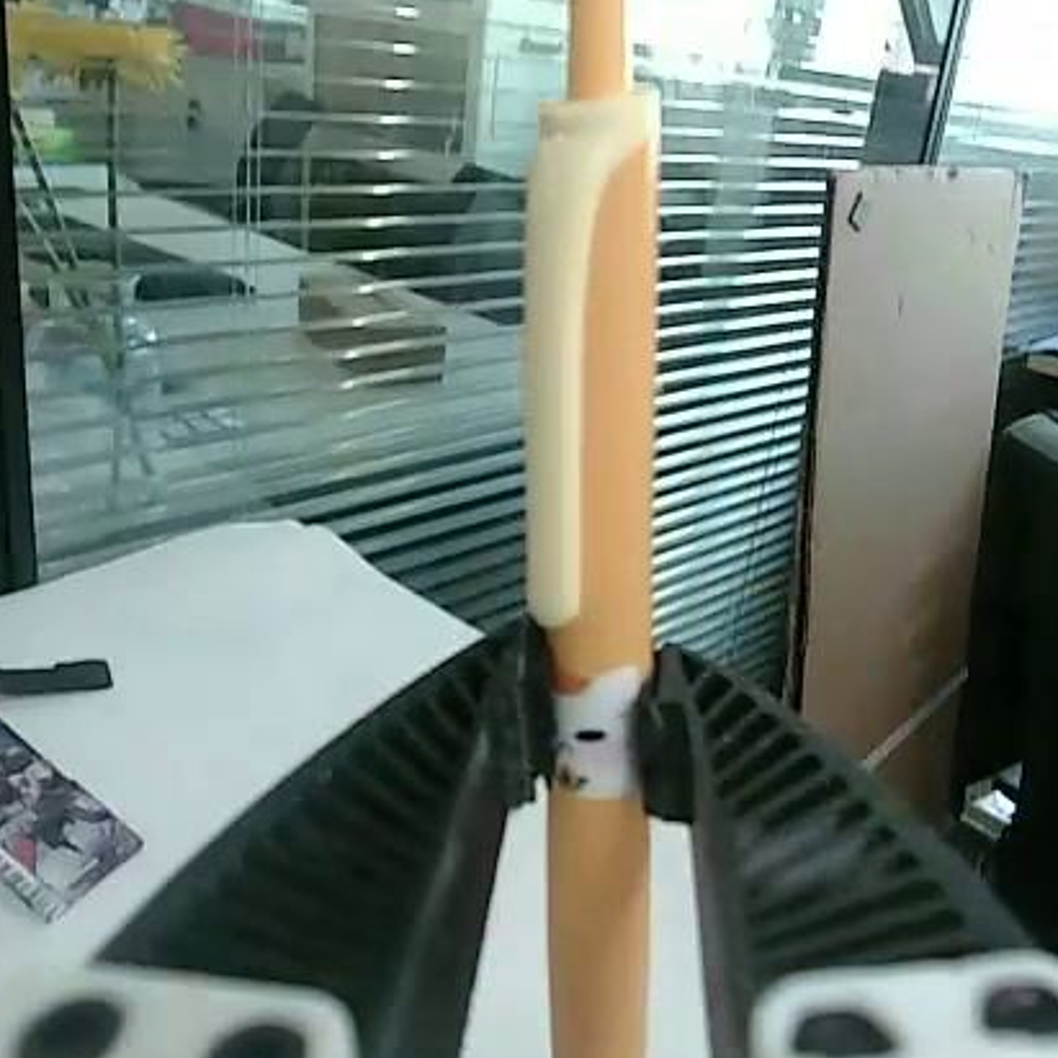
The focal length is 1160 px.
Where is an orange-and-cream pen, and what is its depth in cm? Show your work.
Position in the image: (598, 369)
Endpoints: (526, 521), (650, 523)
Span in the image = sqrt((650 - 526)**2 + (523 - 521)**2) = 124 px
Actual span ~ 1.4 cm
Depth = focal length * actual span / span in the image = 1160 * 1.4 / 124 = 13.1 cm
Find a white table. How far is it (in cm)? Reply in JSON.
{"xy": [238, 678], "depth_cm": 58.2}
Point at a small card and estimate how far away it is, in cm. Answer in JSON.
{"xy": [1, 799], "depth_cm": 45.4}
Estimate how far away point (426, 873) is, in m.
0.092
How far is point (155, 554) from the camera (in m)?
0.681
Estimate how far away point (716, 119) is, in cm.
89.3
